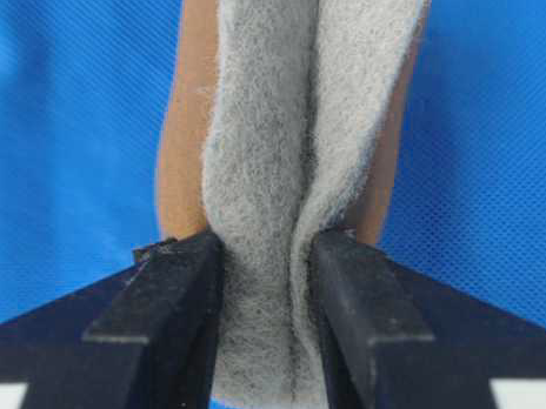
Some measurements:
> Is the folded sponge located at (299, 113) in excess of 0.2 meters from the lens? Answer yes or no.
No.
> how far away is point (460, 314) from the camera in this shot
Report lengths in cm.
9.2 centimeters.
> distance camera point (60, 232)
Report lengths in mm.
207 millimeters.
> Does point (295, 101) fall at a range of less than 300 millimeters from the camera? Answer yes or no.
Yes.
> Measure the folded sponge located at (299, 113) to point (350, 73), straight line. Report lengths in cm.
1.3 centimeters.
